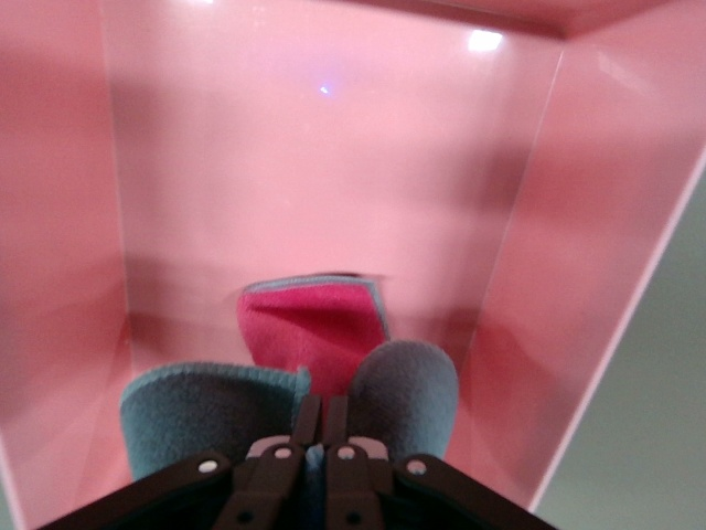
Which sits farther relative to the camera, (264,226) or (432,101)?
(264,226)

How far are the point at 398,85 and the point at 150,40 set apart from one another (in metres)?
0.120

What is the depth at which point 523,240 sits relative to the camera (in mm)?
233

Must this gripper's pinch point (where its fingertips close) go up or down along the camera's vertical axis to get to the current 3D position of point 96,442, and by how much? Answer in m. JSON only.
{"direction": "down", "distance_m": 0.044}

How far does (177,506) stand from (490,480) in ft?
0.641

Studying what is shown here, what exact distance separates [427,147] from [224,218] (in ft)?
0.386

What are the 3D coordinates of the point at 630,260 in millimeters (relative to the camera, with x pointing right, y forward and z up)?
(102, 157, 2)

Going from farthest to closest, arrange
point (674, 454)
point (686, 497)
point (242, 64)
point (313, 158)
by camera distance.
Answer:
point (686, 497)
point (674, 454)
point (313, 158)
point (242, 64)

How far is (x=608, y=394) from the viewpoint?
30.7cm

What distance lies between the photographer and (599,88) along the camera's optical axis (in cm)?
18.4

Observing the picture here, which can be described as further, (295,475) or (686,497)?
(686,497)

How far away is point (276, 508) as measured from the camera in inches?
3.52

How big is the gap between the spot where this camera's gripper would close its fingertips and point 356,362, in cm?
4.9

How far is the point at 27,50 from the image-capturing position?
16.1 centimetres

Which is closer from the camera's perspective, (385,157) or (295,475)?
(295,475)

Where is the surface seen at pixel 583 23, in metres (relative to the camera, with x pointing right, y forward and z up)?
(0.098, 0.183, 0.105)

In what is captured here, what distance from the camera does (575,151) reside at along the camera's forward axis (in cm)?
19.6

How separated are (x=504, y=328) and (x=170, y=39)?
0.228 metres

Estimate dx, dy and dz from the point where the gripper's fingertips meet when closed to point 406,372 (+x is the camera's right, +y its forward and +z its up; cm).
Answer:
(3.1, 0.4, 1.8)

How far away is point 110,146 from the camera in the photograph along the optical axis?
0.217m

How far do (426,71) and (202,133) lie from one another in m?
0.118

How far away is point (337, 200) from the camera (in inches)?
9.33

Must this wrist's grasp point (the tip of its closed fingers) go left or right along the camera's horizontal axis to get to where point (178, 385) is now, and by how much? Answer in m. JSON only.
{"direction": "left", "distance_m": 0.054}

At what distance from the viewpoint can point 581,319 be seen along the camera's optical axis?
0.589ft

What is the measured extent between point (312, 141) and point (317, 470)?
16.2 centimetres

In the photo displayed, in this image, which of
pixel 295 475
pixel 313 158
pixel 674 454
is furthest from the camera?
pixel 674 454

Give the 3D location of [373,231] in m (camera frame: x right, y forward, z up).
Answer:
(0.010, 0.246, 0.020)
